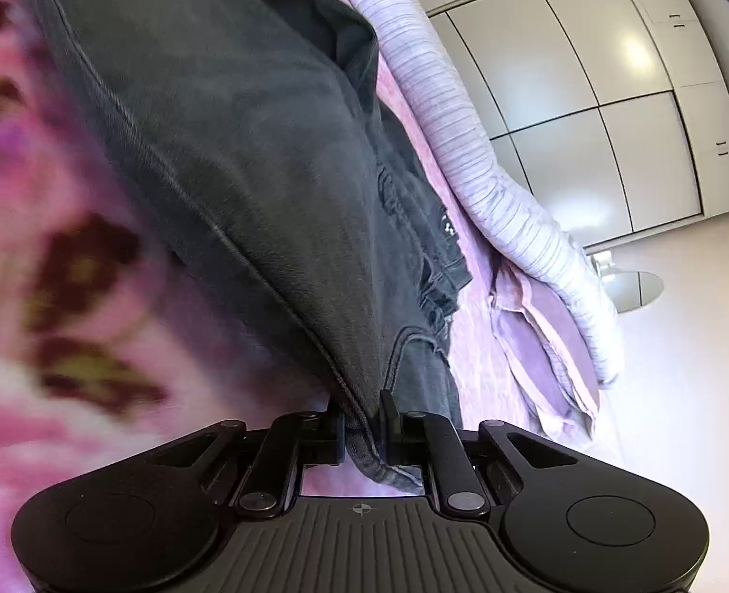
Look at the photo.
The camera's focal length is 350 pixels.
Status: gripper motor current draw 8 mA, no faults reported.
Depth of pixel (598, 252) from the viewer? Give it in millimeters. Format: JSON
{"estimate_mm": 1690}
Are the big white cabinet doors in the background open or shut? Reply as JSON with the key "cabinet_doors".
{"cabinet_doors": "shut"}
Which of the lilac pillowcase at (547, 336) and pixel (458, 17) is at the front, depth-wise? Format: JSON
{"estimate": "lilac pillowcase at (547, 336)"}
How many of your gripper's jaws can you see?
I can see two jaws.
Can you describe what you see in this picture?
My black gripper is holding the edge of a dark grey denim garment over a pink floral bedspread, with pillows, a pale rolled-up or bunched cover and white cabinets beyond.
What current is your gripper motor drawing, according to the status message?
My gripper motor is drawing 8 mA.
